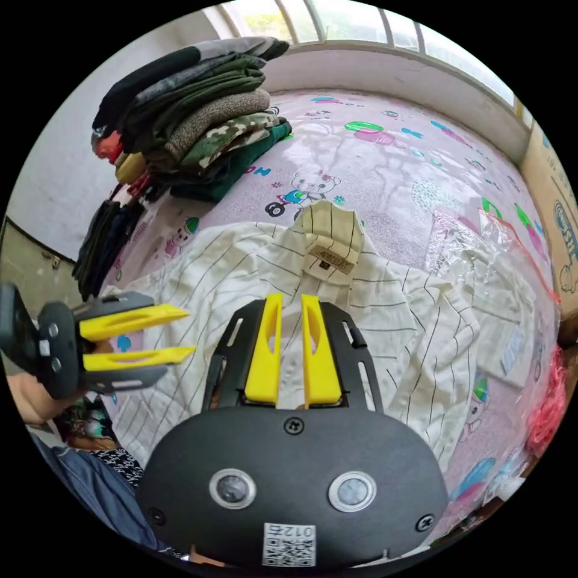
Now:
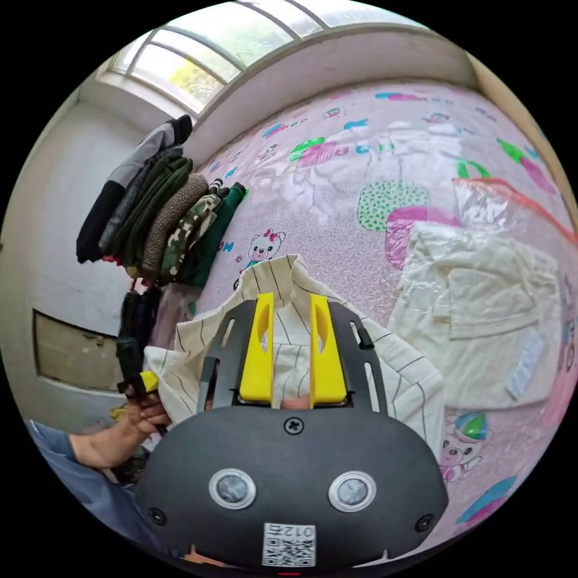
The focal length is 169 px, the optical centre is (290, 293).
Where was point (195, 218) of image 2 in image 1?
[252, 123]
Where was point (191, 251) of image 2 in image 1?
[228, 154]
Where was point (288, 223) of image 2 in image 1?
[343, 173]
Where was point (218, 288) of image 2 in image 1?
[240, 207]
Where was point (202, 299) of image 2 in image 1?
[212, 215]
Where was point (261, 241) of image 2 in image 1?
[309, 176]
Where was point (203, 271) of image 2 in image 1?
[224, 184]
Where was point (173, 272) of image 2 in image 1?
[204, 164]
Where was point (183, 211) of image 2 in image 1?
[237, 114]
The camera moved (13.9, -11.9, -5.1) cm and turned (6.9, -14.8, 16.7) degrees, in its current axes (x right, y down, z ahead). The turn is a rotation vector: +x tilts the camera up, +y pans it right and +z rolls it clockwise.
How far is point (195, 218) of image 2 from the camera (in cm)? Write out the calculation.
In image 1: (252, 123)
Lens distortion: too large to triangulate
Depth by eye ~ 38.6 cm
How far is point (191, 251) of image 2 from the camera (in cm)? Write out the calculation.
In image 1: (228, 154)
Lens distortion: too large to triangulate
Depth by eye ~ 42.4 cm
